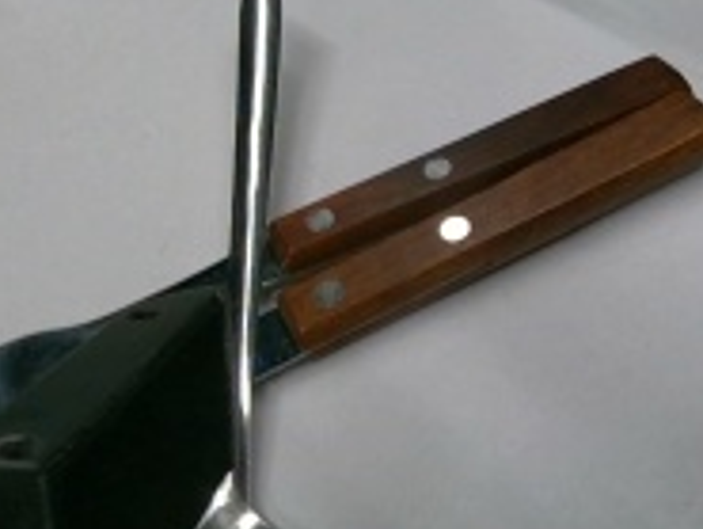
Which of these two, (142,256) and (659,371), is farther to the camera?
(142,256)

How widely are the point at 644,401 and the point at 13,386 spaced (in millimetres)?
116

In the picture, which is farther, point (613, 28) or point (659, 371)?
point (613, 28)

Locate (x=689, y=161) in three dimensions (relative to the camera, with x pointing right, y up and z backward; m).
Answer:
(0.070, 0.021, -0.164)

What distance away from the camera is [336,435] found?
0.149 metres

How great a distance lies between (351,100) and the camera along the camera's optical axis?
206 millimetres

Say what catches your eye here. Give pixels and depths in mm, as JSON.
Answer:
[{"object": "metal spoon", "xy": [252, 192], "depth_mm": 183}]

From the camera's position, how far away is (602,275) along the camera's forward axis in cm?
15.9

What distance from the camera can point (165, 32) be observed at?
241 mm

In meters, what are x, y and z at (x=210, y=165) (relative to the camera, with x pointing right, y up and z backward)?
(-0.032, 0.023, -0.201)

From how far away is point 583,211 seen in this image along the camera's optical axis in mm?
162

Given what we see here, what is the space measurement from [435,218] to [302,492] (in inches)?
2.25

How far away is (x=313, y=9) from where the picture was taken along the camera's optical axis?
23.4cm

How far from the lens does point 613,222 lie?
0.167 m

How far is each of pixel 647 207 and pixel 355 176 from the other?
0.065 m

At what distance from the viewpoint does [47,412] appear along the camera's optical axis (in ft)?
0.247

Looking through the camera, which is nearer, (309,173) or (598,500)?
(598,500)

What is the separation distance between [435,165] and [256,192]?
0.040 meters
